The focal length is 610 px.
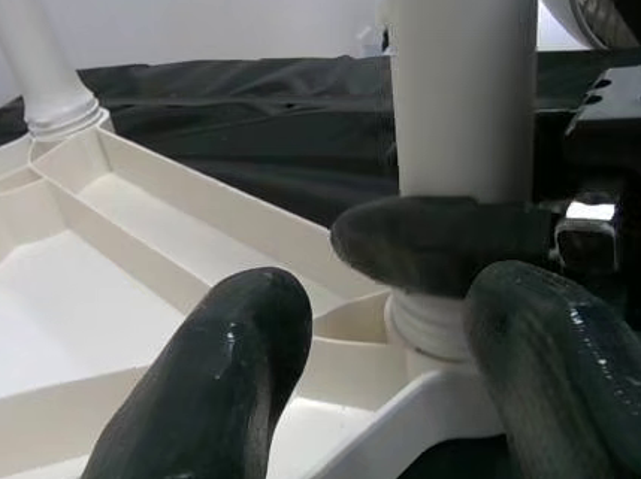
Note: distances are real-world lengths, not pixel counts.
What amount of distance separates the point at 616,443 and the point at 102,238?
0.27m

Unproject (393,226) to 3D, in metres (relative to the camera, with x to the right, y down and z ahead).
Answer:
(0.017, -0.003, 0.143)

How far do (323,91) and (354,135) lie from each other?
0.321ft

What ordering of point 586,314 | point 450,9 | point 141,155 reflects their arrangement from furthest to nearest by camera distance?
point 141,155, point 450,9, point 586,314

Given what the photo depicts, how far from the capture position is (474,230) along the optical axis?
0.429 ft

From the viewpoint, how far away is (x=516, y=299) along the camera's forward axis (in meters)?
0.08

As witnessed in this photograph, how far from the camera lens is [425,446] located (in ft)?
0.55

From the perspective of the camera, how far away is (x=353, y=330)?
0.19m

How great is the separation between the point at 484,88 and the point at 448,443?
0.10 metres

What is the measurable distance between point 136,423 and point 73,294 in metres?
0.23

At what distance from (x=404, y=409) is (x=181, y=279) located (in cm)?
11.4

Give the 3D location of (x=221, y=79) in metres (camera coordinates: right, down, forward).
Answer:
(-0.085, -0.137, 0.535)

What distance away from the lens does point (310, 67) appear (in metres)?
0.53

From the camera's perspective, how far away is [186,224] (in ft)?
1.01

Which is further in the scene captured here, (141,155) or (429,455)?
(141,155)

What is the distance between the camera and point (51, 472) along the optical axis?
0.611 feet

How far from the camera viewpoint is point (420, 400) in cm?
15.7

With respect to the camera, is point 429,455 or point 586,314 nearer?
point 586,314

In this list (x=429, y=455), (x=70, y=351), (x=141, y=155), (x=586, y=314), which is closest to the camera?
(x=586, y=314)

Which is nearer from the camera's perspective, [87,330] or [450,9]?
[450,9]

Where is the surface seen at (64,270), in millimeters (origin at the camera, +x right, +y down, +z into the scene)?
(-121, 15, 292)

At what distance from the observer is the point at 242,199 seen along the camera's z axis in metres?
0.27

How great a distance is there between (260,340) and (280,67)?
0.49m
